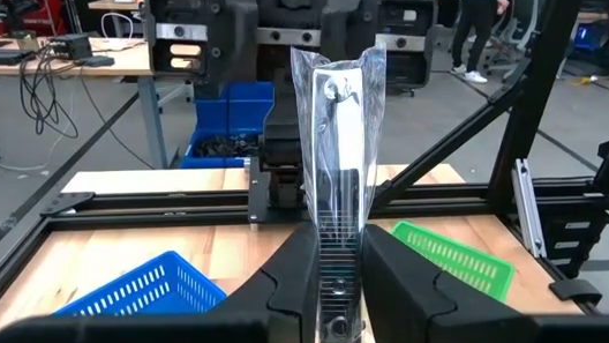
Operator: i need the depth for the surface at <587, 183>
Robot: That's 0.71 m.
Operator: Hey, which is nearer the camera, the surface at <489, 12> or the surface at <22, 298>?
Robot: Looks like the surface at <22, 298>.
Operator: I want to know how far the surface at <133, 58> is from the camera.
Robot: 1.83 m from the camera.
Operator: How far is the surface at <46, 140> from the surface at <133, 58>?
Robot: Looks like 1.45 m.
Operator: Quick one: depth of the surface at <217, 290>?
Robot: The camera is 0.40 m from the surface at <217, 290>.
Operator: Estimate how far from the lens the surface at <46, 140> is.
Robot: I'd estimate 2.76 m.
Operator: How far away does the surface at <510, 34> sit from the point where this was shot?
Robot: 3.89 m or so.
